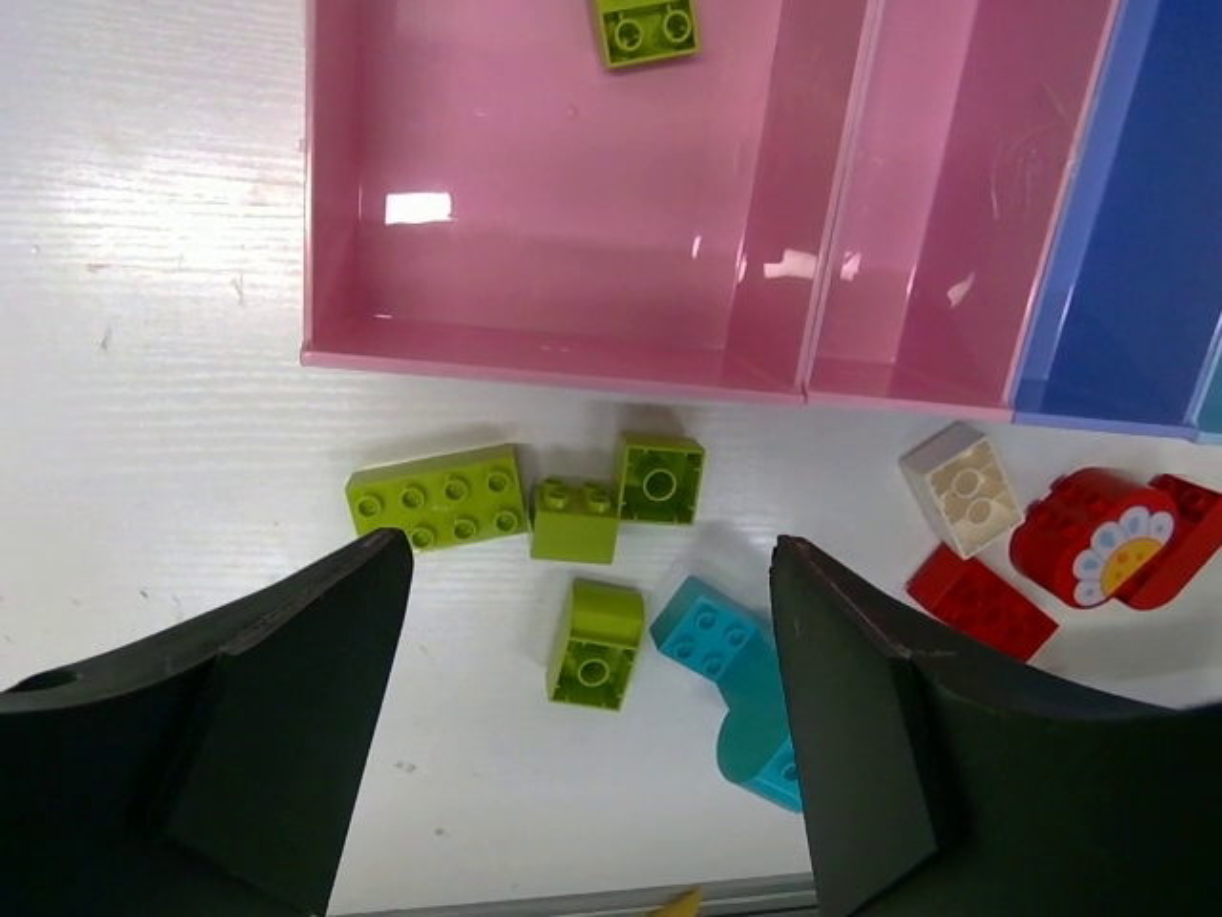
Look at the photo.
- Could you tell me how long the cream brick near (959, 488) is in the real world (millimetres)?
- 53 millimetres
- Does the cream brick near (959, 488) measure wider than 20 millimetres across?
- yes
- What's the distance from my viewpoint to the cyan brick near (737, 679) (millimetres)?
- 313 millimetres
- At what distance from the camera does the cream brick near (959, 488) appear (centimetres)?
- 31.3 centimetres
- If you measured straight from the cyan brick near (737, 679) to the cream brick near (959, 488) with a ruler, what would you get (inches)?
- 4.8 inches
